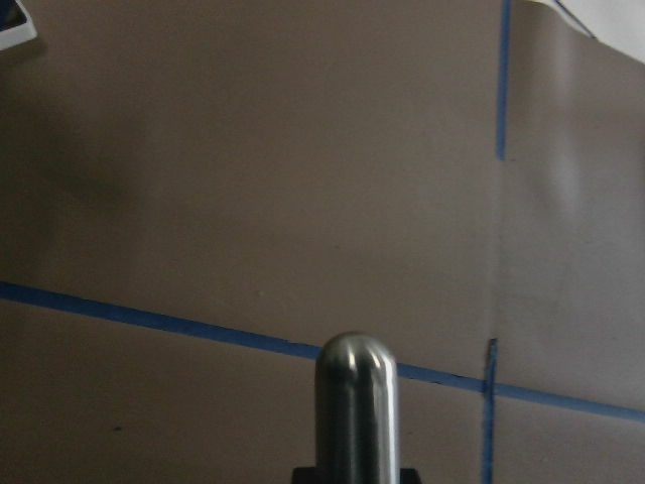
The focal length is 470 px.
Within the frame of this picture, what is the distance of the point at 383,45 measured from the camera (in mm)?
416

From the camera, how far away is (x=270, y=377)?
320 millimetres

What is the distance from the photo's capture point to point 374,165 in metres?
0.387

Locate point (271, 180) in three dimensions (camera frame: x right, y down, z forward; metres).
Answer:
(-0.039, -0.048, 0.353)

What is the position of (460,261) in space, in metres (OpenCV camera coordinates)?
(0.115, 0.014, 0.394)

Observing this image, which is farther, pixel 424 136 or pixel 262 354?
pixel 424 136

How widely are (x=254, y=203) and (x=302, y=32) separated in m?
0.157

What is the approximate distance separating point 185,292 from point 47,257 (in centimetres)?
8.6

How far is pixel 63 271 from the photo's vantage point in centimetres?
29.2

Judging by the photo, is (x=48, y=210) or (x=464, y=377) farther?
(x=464, y=377)

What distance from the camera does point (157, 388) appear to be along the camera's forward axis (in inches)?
11.64

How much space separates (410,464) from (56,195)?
30.5 cm

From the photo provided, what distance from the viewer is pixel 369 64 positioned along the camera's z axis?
0.407 meters

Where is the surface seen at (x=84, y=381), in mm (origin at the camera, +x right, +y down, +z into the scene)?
(-144, 83, 282)

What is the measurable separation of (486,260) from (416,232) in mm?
70

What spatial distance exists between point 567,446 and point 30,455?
0.393 meters

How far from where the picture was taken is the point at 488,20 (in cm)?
46.8

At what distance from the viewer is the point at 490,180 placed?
0.423m

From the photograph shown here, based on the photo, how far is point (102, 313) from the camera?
0.295 meters

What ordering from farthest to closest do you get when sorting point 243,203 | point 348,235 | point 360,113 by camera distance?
1. point 360,113
2. point 348,235
3. point 243,203

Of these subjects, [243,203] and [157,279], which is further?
[243,203]

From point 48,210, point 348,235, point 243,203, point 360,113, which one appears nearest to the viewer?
point 48,210

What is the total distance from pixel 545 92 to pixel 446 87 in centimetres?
12.0
